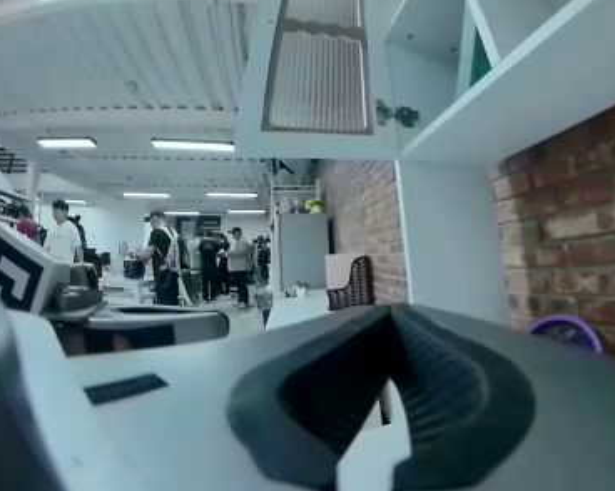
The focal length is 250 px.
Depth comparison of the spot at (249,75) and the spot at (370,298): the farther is the spot at (370,298).
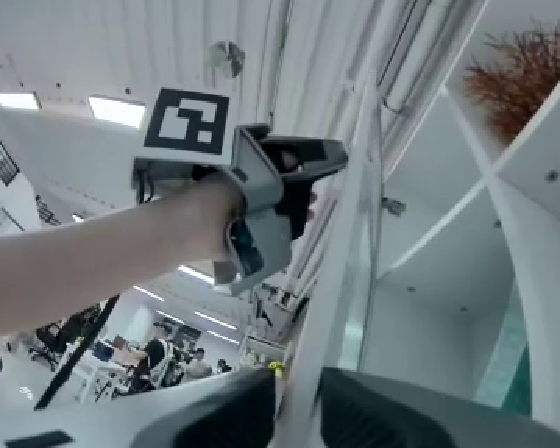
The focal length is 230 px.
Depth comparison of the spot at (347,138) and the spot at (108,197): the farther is the spot at (108,197).
